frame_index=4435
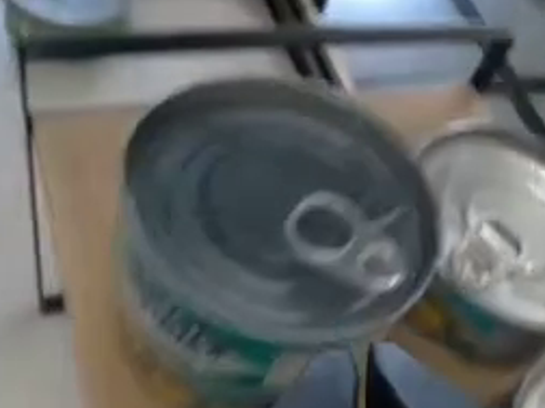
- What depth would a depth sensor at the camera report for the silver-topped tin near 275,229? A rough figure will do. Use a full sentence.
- Measured from the camera, the silver-topped tin near 275,229 is 178 mm away.
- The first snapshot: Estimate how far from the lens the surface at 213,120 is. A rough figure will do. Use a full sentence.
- From where the picture was taken, the surface at 213,120 is about 195 mm away.
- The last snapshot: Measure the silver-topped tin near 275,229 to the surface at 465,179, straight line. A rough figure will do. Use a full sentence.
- Measured point to point, the silver-topped tin near 275,229 and the surface at 465,179 are 100 mm apart.
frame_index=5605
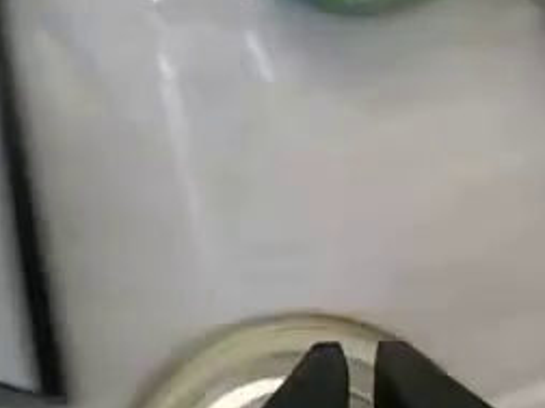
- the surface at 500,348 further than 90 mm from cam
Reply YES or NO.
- YES
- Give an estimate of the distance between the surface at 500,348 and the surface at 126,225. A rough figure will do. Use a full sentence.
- Going straight from the surface at 500,348 to the surface at 126,225 covers 124 mm.
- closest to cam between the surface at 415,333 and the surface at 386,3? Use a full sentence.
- Comparing the surface at 415,333 and the surface at 386,3, the smaller distance from the camera belongs to the surface at 415,333.
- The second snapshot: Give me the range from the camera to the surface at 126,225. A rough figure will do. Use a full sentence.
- From the lens, the surface at 126,225 is about 233 mm away.
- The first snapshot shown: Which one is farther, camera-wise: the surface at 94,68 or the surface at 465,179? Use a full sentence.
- Given the surface at 94,68 and the surface at 465,179, the farther one from the lens is the surface at 94,68.
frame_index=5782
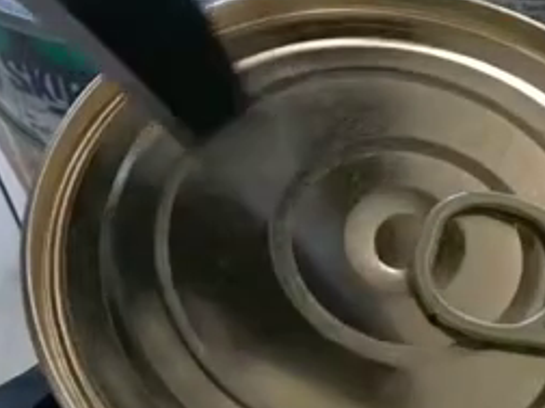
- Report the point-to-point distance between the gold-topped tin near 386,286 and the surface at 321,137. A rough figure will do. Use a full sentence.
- The distance of the gold-topped tin near 386,286 from the surface at 321,137 is about 22 mm.
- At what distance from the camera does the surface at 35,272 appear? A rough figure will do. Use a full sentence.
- The surface at 35,272 appears at a camera distance of 77 mm.
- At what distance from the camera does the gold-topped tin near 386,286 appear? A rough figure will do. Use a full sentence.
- The gold-topped tin near 386,286 is at a depth of 78 mm.
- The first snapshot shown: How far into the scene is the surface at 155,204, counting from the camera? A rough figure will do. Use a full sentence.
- From where the picture was taken, the surface at 155,204 is about 173 mm away.
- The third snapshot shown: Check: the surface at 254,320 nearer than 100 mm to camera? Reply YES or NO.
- YES
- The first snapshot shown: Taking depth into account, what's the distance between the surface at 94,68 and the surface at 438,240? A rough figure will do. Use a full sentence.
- The Euclidean distance from the surface at 94,68 to the surface at 438,240 measures 358 mm.
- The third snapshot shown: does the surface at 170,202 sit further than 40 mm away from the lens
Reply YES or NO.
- YES
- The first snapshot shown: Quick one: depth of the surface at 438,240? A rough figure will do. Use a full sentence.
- The camera is separated from the surface at 438,240 by 185 mm.
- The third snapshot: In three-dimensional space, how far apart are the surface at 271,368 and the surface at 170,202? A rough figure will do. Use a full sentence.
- The surface at 271,368 and the surface at 170,202 are 24 mm apart.
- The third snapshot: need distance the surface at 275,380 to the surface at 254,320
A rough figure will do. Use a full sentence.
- The direct distance between the surface at 275,380 and the surface at 254,320 works out to 7 mm.
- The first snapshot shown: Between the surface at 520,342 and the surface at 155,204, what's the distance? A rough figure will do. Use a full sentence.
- Taking depth into account, the surface at 520,342 and the surface at 155,204 are 126 mm apart.
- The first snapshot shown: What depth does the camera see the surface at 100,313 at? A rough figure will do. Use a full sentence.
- Looking through the camera, the surface at 100,313 is about 223 mm away.
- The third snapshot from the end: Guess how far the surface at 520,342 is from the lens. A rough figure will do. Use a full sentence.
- The camera sees the surface at 520,342 at a depth of 220 mm.
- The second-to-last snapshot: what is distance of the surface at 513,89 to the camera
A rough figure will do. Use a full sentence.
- The image puts the surface at 513,89 at a depth of 223 mm.
